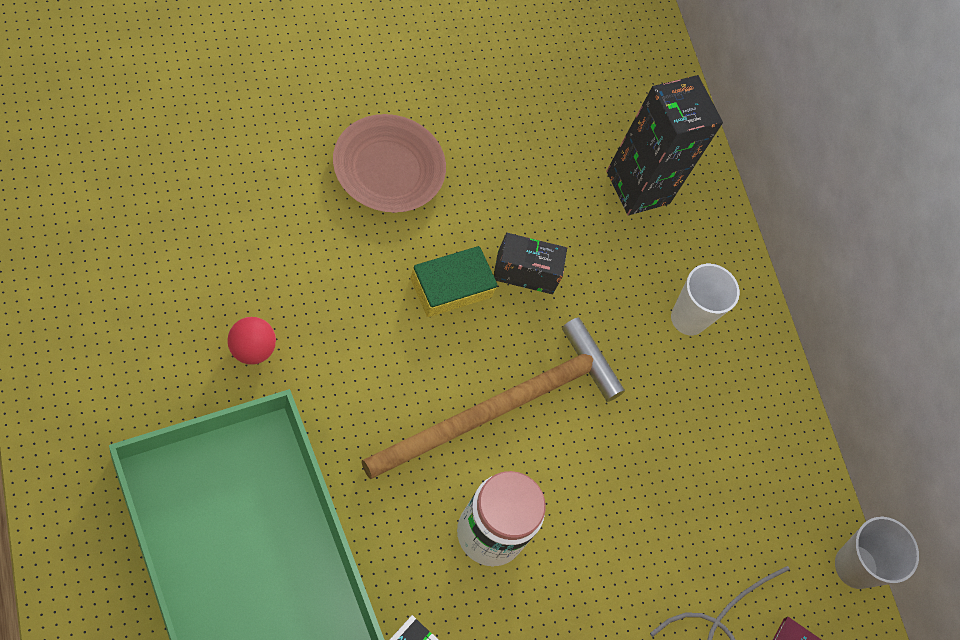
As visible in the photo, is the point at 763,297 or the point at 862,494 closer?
the point at 763,297

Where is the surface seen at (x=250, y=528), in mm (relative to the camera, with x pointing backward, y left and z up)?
(-1472, 260, -237)

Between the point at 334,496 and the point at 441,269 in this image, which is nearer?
the point at 334,496

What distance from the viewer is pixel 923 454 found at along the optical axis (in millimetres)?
1741

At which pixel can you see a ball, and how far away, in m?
(251, 340), 1.512 m

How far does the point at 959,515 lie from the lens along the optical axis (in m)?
1.685

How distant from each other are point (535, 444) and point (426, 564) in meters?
0.204

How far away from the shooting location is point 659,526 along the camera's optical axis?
1572mm

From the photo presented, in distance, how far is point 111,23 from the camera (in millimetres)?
1718

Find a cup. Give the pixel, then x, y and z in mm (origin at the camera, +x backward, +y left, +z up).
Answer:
(709, 294), at (-1678, -297, 33)

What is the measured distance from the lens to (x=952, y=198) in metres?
1.604

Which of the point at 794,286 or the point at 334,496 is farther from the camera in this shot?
the point at 794,286

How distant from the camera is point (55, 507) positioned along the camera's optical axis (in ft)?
4.734

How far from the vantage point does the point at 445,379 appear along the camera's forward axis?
5.242 feet

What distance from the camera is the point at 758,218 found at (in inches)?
81.93

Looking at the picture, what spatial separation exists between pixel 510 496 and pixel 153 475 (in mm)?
409

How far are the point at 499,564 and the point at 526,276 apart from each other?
0.369 m

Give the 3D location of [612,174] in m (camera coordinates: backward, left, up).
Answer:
(-1.756, -0.179, 0.197)

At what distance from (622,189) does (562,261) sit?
0.169m
